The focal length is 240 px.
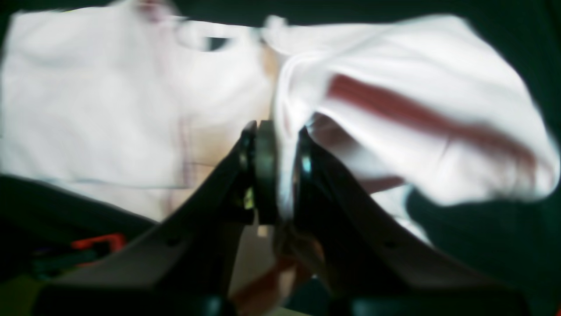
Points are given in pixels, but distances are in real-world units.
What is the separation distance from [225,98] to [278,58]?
0.189 ft

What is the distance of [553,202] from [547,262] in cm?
5.4

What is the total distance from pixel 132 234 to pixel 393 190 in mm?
263

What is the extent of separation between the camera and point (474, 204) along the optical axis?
209 mm

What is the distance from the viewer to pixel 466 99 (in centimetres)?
18.5

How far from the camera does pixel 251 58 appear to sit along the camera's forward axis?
208 mm

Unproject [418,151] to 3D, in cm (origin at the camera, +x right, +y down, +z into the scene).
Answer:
(11.1, -0.6, 19.4)

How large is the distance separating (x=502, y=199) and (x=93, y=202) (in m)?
0.398

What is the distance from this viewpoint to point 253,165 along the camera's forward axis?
0.313 feet

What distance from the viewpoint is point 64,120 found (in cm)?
23.1

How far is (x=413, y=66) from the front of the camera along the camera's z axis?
195 millimetres

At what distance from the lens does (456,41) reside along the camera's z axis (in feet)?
0.648

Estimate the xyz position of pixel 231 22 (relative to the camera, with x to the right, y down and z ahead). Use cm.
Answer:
(-4.6, -12.6, 22.2)

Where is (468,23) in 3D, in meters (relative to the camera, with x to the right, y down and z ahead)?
(0.156, -0.112, 0.198)

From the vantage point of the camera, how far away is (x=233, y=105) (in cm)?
21.1

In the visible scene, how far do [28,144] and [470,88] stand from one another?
0.406 m

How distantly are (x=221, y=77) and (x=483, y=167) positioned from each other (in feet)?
0.759

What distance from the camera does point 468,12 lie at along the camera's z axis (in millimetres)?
197
